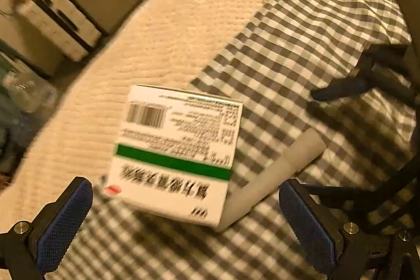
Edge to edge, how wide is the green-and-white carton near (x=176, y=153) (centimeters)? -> 7.1
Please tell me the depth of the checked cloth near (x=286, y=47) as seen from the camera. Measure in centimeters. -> 21.0
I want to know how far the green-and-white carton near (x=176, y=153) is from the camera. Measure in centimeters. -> 12.9
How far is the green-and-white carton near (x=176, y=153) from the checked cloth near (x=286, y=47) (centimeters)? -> 16.5
